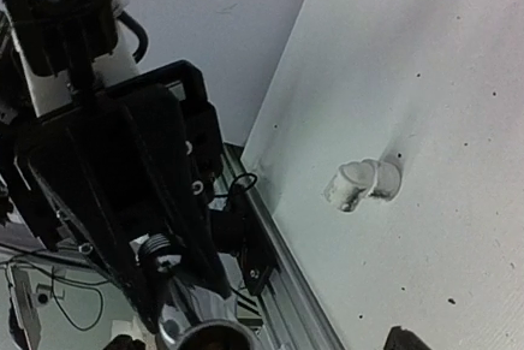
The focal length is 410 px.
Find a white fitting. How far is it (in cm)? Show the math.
Location: (362, 182)
Edge pixels: (324, 194), (402, 172)
Apparent size = √((402 − 324)² + (194 − 172)²) = 81 px
True size ≈ 7.7 cm
Depth = focal length × true size ÷ apparent size = 410 × 7.7 ÷ 81 = 39.0 cm
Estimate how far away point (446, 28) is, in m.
0.35
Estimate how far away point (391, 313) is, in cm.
34.1
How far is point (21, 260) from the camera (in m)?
0.71
